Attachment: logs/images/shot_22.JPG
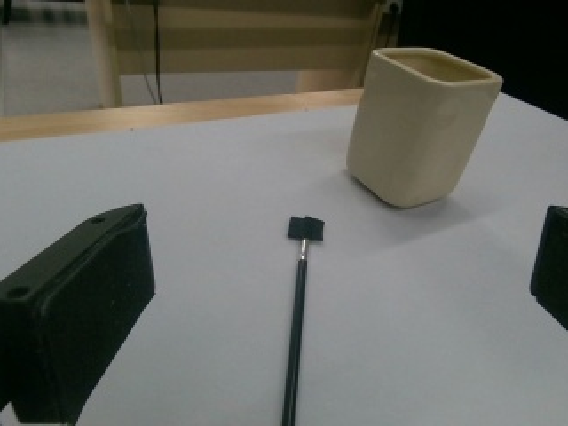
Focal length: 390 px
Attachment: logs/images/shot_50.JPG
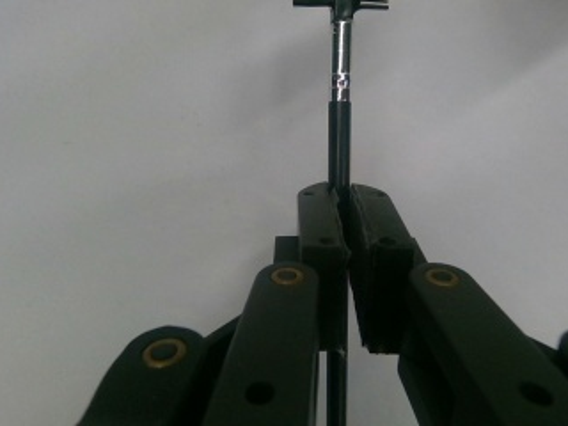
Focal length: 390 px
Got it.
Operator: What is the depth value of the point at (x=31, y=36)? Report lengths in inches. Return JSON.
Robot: {"estimate_in": 5.3}
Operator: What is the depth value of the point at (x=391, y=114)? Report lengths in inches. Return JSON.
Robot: {"estimate_in": 5.4}
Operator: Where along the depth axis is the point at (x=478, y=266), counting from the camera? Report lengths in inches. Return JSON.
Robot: {"estimate_in": 5.4}
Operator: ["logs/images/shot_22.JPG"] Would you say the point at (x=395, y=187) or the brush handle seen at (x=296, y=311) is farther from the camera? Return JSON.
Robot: {"estimate": "point at (x=395, y=187)"}
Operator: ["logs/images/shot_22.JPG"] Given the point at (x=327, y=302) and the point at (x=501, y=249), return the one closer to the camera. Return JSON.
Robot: {"estimate": "point at (x=327, y=302)"}
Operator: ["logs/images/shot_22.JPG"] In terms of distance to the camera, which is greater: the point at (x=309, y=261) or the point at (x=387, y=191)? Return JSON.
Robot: {"estimate": "point at (x=387, y=191)"}
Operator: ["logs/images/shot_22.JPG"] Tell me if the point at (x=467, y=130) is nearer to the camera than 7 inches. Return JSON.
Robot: {"estimate": false}
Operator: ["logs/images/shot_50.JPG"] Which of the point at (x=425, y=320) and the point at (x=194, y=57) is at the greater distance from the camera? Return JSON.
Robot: {"estimate": "point at (x=194, y=57)"}
